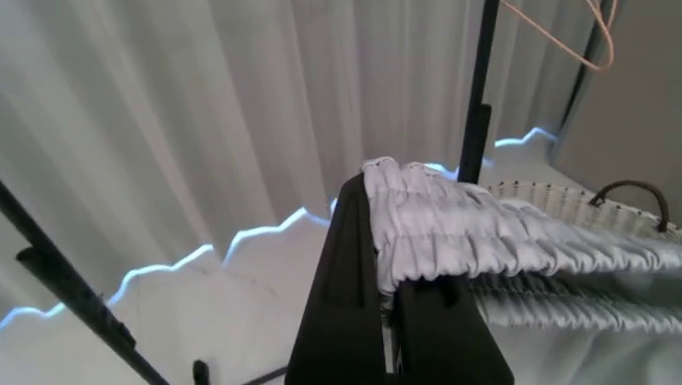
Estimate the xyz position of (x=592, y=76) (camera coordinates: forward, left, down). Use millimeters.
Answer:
(1467, -951, -438)

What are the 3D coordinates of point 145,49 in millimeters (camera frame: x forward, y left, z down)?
(1018, 511, -373)

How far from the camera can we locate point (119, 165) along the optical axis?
116.8 centimetres

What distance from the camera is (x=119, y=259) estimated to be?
137.4 centimetres

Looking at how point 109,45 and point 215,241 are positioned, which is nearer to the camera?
point 109,45

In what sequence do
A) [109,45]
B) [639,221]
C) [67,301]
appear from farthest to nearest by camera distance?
[109,45]
[639,221]
[67,301]

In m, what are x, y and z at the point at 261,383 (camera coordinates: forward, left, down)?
(1.105, 0.228, 0.545)

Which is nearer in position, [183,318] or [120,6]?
[120,6]

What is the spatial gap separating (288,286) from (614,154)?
130.3cm

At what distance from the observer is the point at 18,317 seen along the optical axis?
52.57 inches

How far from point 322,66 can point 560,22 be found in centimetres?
101.8

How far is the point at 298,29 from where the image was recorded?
1131 mm

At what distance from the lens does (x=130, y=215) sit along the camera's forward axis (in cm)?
128.6

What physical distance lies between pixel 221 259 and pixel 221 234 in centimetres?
9.9

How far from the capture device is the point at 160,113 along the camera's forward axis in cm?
111.0

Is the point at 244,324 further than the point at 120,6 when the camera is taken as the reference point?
Yes

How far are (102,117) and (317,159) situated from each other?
664 millimetres

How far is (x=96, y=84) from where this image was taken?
3.351 ft

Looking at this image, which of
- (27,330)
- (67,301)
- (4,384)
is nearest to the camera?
(67,301)

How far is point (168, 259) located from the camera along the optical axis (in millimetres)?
1439

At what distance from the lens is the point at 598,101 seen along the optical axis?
1.471m

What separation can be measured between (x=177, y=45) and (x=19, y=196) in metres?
0.611

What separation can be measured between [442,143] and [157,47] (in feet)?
3.642
